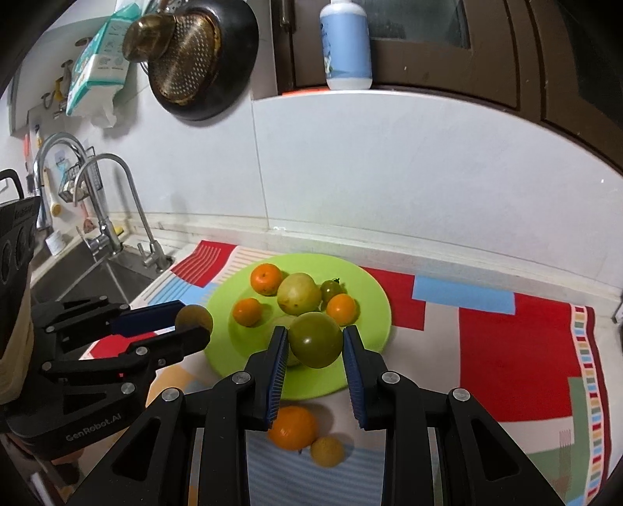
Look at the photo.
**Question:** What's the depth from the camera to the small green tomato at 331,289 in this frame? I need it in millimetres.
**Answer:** 277 mm

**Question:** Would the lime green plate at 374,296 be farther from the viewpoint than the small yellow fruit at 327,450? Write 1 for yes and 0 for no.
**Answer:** 1

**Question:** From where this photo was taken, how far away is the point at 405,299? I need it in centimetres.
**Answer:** 28.7 cm

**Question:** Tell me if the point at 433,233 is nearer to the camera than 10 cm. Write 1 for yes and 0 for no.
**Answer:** 0

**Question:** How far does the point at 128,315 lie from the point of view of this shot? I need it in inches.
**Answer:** 4.8 in

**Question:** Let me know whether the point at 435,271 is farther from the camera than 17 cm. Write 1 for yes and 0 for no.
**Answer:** 1

